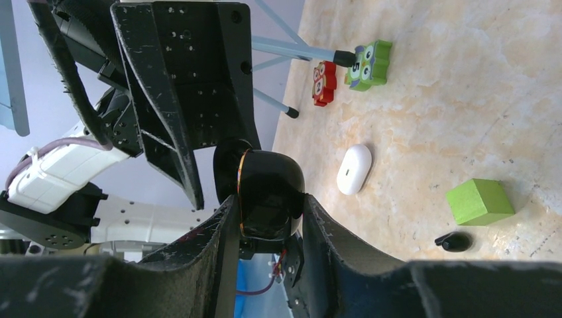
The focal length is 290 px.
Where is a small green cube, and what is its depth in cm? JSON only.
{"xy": [478, 202], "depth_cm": 18.6}
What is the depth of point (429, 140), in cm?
26.2
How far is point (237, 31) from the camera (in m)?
0.179
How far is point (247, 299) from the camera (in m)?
0.846
